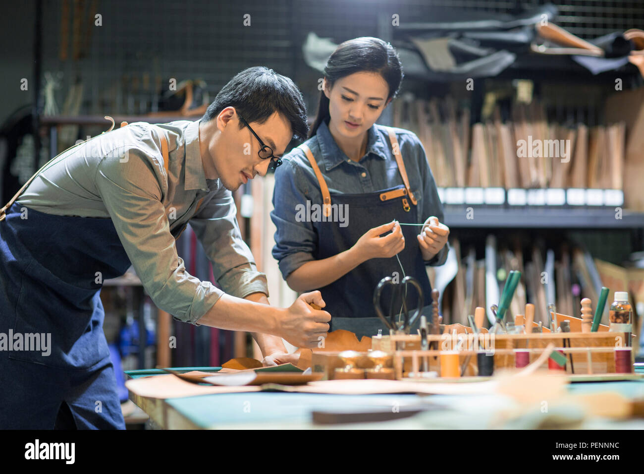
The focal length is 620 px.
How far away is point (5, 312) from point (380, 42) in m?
1.38

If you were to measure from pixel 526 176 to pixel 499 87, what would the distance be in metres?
0.81

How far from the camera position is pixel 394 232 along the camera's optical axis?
1.83 meters

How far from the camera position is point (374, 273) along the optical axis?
2.05 metres

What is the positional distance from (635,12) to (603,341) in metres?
3.69

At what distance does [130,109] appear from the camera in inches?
162

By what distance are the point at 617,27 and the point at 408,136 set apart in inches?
118

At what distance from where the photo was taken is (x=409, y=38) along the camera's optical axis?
3430mm

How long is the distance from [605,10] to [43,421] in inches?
169

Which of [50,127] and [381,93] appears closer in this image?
[381,93]

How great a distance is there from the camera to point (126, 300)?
13.0 ft

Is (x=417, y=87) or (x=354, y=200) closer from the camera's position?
(x=354, y=200)

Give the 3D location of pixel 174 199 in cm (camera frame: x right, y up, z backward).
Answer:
(-41, 10, -172)

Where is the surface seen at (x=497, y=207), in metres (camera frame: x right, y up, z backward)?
(0.97, 0.16, -3.45)

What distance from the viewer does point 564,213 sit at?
3418 millimetres

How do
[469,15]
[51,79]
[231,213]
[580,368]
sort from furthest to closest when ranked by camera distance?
1. [51,79]
2. [469,15]
3. [231,213]
4. [580,368]

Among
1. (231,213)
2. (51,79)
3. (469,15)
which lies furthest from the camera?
(51,79)

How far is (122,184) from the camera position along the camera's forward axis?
4.80 ft

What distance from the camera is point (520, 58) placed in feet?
11.4

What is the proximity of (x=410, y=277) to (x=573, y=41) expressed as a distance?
2619 millimetres

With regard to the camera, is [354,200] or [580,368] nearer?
[580,368]

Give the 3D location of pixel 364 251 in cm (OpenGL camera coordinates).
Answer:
(13, -4, -186)

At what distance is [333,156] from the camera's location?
2.09 metres
